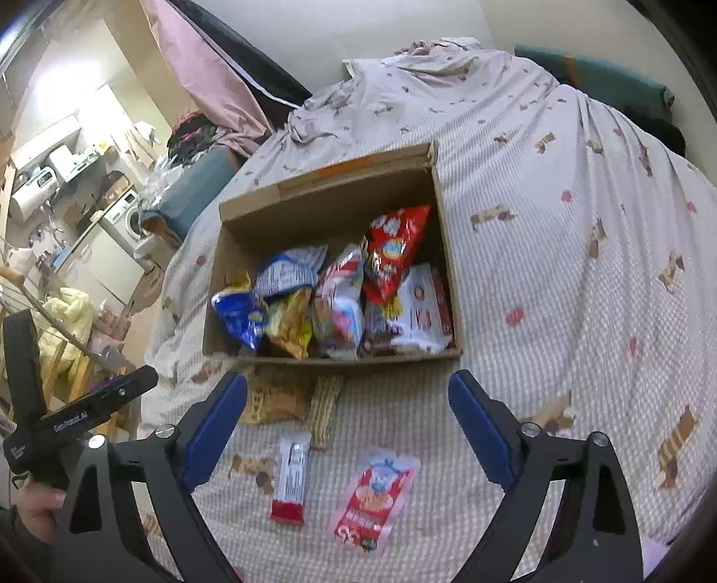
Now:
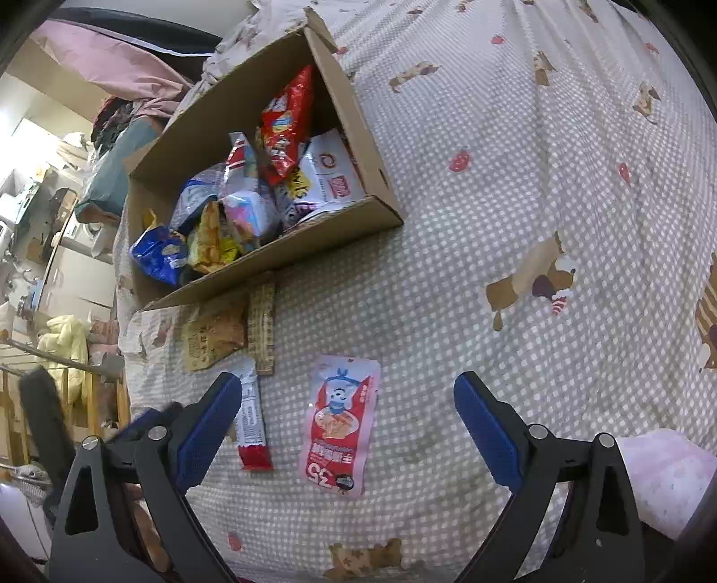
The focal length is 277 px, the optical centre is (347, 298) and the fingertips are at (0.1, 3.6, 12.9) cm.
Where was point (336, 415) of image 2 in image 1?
[376, 493]
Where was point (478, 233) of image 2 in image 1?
[516, 381]
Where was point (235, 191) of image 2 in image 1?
[340, 296]
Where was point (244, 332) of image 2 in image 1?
[306, 409]
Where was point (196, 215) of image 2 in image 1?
[286, 293]
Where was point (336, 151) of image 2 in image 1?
[426, 285]
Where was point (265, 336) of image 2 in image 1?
[327, 418]
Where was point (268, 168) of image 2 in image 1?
[370, 284]
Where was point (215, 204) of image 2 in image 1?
[308, 293]
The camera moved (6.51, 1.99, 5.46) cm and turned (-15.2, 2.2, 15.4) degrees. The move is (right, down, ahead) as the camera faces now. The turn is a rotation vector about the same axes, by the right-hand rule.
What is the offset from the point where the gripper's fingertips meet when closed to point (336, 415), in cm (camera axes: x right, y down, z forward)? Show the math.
Same point in image 1: (376, 493)
Lens distortion: too large to triangulate
Depth by eye ~ 19.3 cm
Right of the camera ~ -0.8 cm
Down from the camera ~ 8.8 cm
From the fingertips = (right, down, depth) - fingertips = (-0.8, 8.8, 19.3) - (0.1, 3.6, 12.9) = (-0.9, 5.2, 6.4) cm
Between the fingers? no
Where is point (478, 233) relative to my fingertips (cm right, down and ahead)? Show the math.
Same point in image 1: (516, 381)
Lens distortion: too large to triangulate
Depth by eye ~ 17.4 cm
Right of the camera ~ 9.2 cm
Down from the camera ~ -4.5 cm
From the fingertips = (right, down, depth) - fingertips = (9.2, -4.5, 17.4) - (0.1, 3.6, 12.9) = (9.1, -8.1, 4.5) cm
Between the fingers? no
